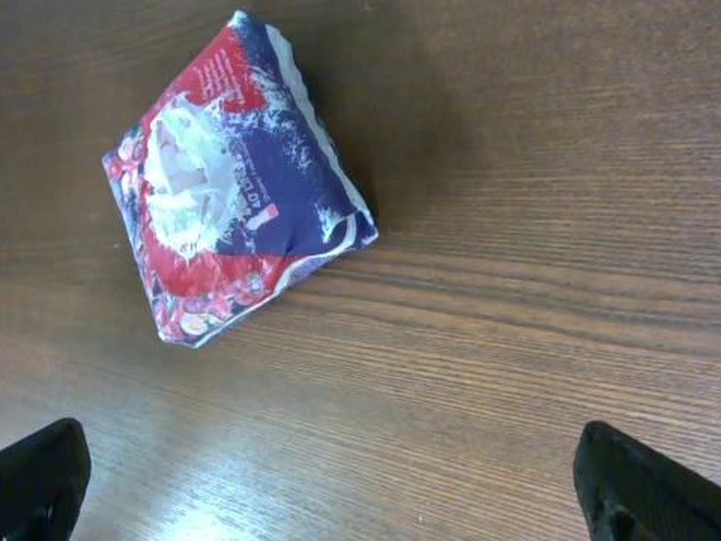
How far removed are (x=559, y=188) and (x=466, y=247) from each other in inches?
1.86

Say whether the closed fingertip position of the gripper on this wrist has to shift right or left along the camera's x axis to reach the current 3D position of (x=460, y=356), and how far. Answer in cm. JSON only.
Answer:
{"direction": "right", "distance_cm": 5.3}

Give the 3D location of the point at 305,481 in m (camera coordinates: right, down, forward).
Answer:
(-0.030, 0.116, 0.265)

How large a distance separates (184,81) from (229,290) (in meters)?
0.11

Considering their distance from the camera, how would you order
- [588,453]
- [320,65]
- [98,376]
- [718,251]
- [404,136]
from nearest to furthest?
[588,453]
[718,251]
[404,136]
[320,65]
[98,376]

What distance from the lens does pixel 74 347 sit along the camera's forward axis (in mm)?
368

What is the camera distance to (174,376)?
0.32 meters

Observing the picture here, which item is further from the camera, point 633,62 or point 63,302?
point 63,302

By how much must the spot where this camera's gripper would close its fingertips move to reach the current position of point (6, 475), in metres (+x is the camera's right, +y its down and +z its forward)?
(-0.046, -0.004, -0.026)

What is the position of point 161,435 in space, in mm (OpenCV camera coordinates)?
(-134, 110, 318)

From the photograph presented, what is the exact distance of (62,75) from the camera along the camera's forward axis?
1.322ft

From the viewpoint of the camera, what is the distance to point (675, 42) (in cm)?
20.3

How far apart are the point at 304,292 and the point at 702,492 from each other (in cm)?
22.1

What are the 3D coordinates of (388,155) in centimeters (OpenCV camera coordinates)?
(1.4, -6.0, 25.7)

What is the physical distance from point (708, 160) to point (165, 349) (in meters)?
0.31

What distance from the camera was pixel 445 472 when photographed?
232mm

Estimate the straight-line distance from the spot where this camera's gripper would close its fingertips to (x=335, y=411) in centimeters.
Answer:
17.1

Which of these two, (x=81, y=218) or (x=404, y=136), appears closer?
(x=404, y=136)

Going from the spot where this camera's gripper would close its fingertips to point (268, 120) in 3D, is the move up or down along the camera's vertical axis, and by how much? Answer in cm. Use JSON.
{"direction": "up", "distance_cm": 10.4}

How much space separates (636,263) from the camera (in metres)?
0.20

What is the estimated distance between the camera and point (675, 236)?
0.652ft

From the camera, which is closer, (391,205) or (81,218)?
(391,205)

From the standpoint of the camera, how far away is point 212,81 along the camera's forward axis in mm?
236

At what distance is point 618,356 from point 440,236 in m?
0.09

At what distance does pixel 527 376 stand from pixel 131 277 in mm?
273

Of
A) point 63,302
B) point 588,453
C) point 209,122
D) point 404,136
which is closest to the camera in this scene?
point 588,453

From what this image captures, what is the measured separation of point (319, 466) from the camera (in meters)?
0.26
